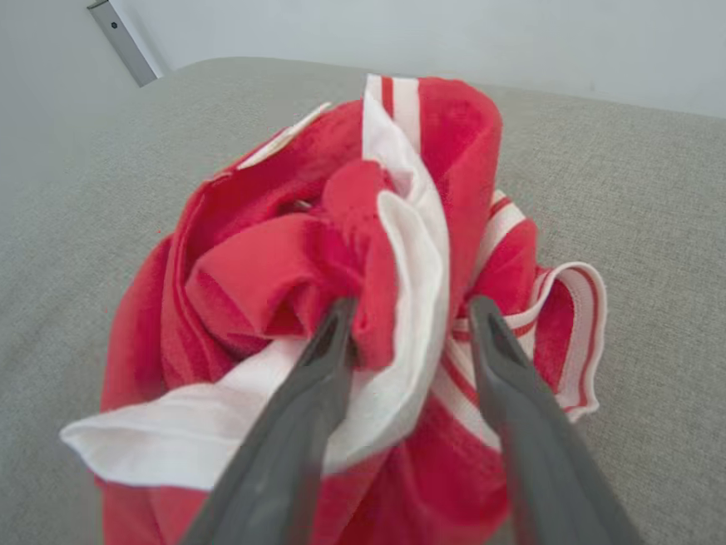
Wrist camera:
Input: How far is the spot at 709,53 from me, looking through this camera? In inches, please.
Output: The depth is 12 inches.
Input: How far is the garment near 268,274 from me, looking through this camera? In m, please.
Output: Somewhere near 0.11 meters.
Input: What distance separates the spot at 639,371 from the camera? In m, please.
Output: 0.14 meters, roughly.
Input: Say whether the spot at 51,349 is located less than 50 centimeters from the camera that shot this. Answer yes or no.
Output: Yes.
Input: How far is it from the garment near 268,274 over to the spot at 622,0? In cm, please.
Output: That's roughly 42 centimeters.
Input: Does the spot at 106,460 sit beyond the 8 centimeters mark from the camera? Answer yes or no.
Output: Yes.
